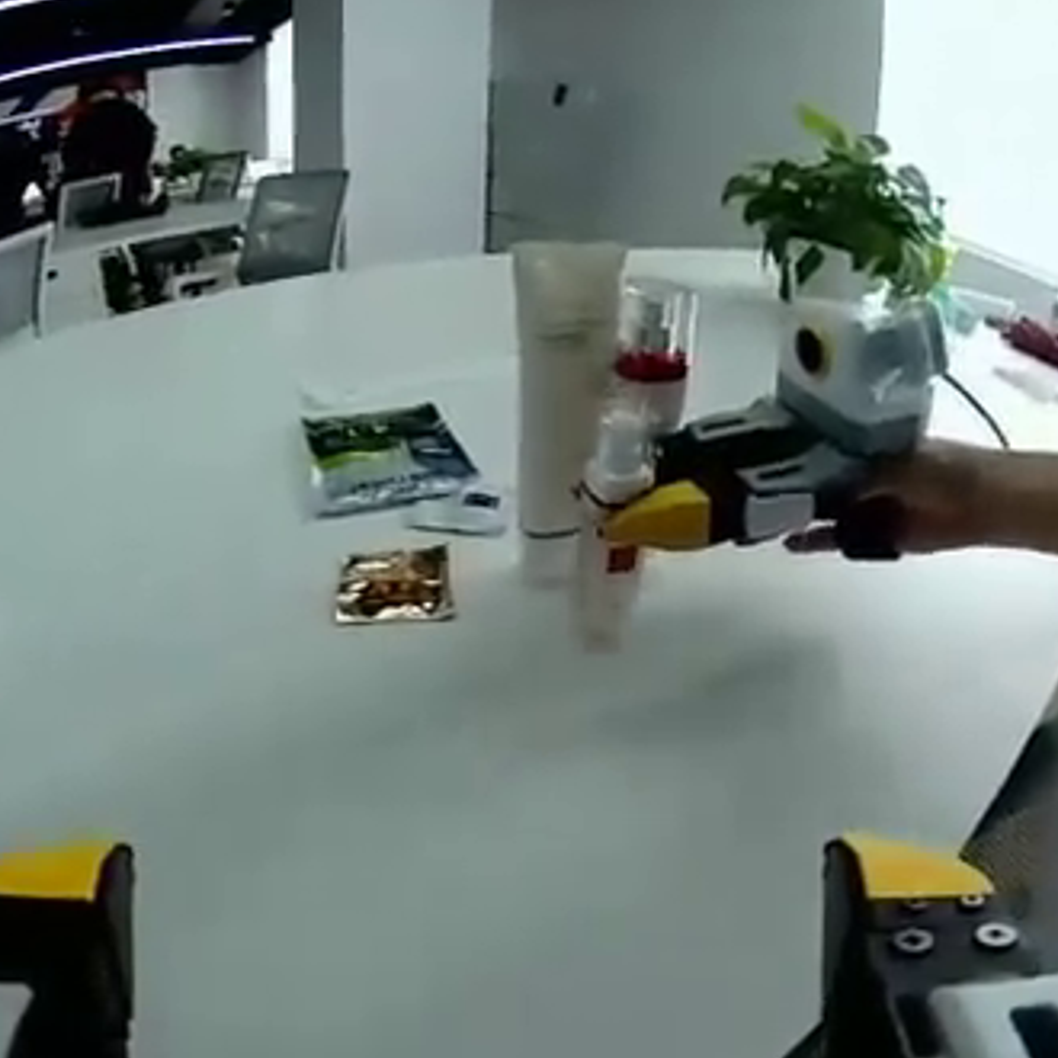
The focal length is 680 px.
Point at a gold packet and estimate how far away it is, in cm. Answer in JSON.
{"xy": [389, 585], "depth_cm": 37.8}
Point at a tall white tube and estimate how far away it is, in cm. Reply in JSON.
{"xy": [569, 286], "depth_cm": 29.5}
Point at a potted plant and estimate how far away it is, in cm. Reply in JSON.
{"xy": [844, 222], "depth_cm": 85.5}
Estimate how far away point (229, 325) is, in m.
0.841
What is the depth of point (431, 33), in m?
2.326
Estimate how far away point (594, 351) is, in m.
0.315
